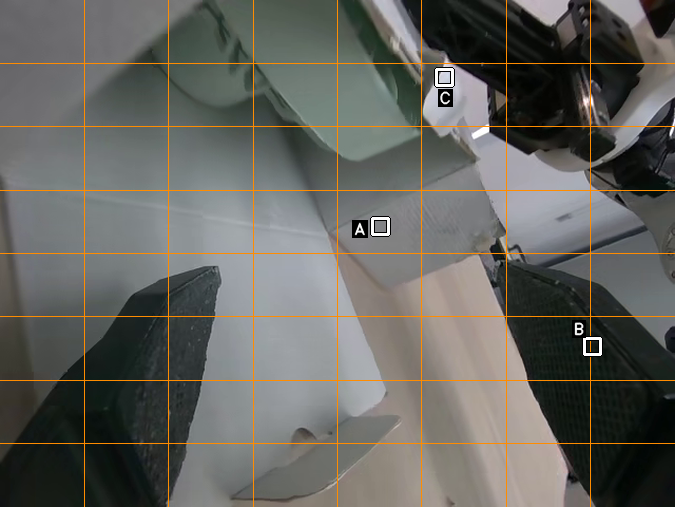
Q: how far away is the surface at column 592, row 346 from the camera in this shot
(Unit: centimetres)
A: 6.7
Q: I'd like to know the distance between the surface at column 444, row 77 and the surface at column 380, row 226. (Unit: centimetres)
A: 14.4
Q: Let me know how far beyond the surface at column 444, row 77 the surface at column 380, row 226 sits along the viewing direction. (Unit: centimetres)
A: 13.9
